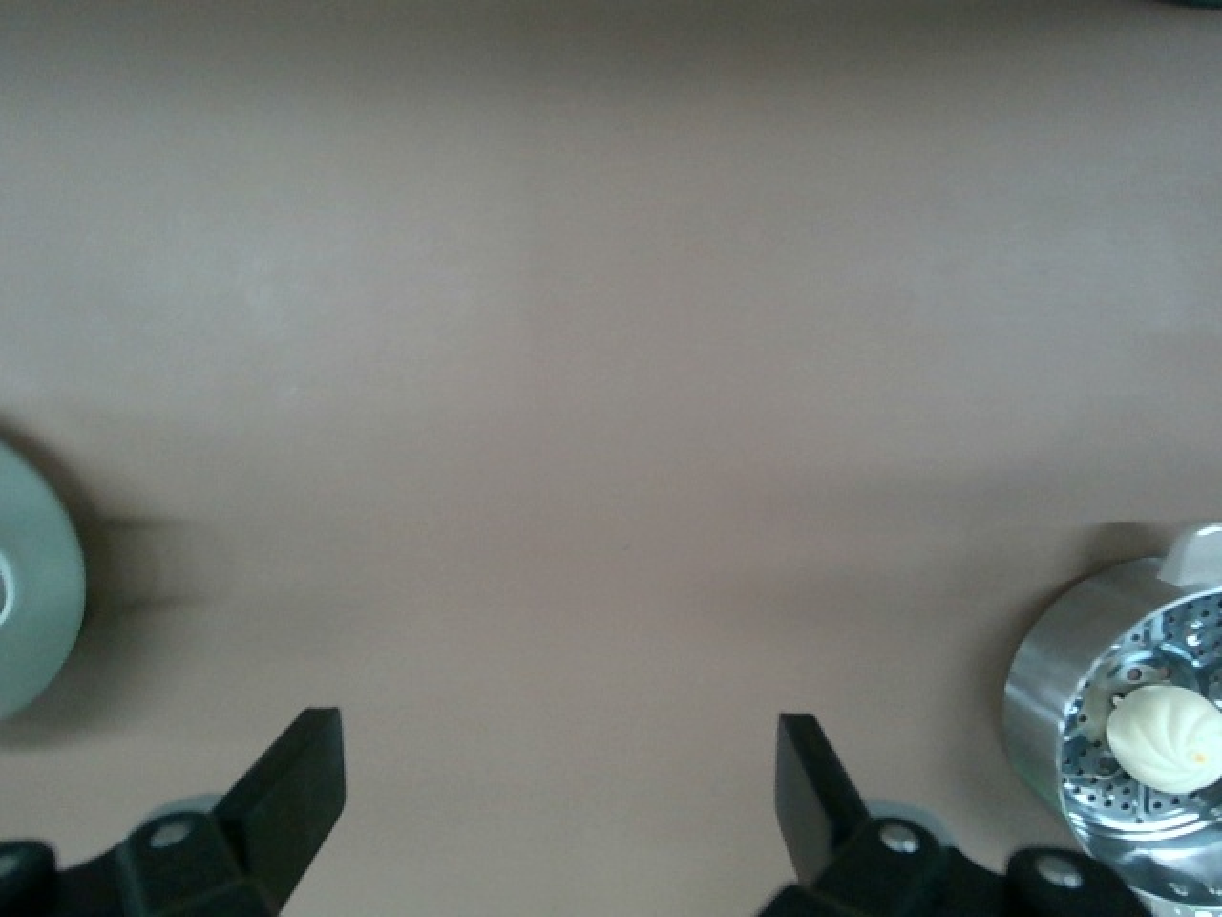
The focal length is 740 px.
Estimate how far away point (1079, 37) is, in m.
0.515
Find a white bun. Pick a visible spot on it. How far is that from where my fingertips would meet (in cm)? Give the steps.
Where the fingertips would meet: pixel (567, 730), depth ≈ 16.4 cm
White bun: pixel (1165, 736), depth ≈ 54.7 cm
Ahead = object depth − fingertip depth = 54.7 − 16.4 = 38.3 cm
Right of the fingertips ≈ 42.2 cm
Down from the fingertips ≈ 14.6 cm
Straight-line distance = √(ahead² + right² + down²) = √(38.3² + 42.2² + 14.6²) = 58.8 cm
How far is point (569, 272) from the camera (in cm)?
54.0
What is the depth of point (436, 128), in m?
0.527
